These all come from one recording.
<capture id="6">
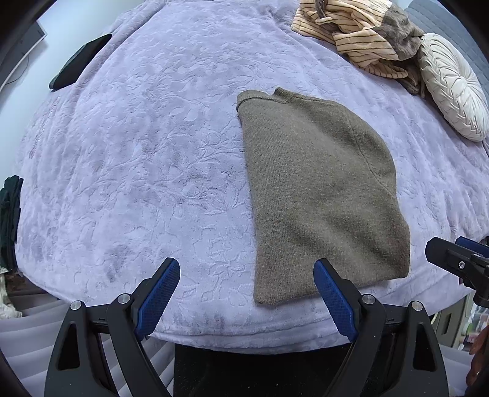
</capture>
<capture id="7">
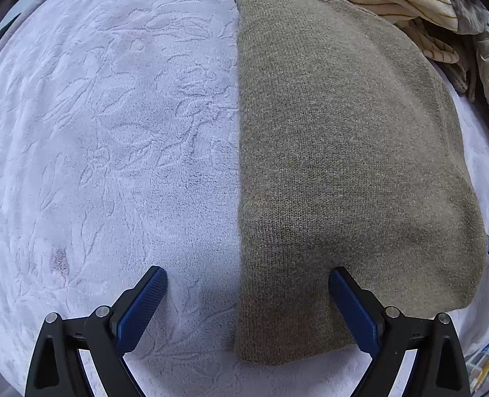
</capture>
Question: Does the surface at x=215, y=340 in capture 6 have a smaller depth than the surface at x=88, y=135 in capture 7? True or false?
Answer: False.

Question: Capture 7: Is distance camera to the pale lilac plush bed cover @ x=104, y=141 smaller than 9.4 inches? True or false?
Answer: True.

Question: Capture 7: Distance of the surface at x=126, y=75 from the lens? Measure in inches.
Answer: 4.7 inches.

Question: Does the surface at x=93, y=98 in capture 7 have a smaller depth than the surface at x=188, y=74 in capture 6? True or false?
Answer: True.

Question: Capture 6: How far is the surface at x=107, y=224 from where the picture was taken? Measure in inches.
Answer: 9.9 inches.

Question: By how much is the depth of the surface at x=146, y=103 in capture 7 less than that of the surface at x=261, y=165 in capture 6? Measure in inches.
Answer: 4.2 inches.

